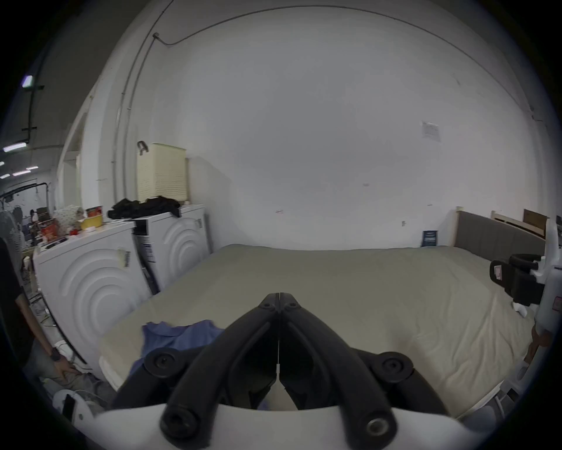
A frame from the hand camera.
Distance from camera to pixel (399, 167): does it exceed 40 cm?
Yes.
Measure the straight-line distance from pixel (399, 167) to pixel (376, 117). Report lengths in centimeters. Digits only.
42.0
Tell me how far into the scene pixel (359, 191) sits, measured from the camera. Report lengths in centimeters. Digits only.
110.0
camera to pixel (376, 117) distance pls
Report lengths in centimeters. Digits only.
94.9
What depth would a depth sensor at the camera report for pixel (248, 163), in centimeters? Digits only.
120.5
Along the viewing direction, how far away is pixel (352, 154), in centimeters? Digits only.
105.5
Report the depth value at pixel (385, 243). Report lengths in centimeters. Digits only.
113.1
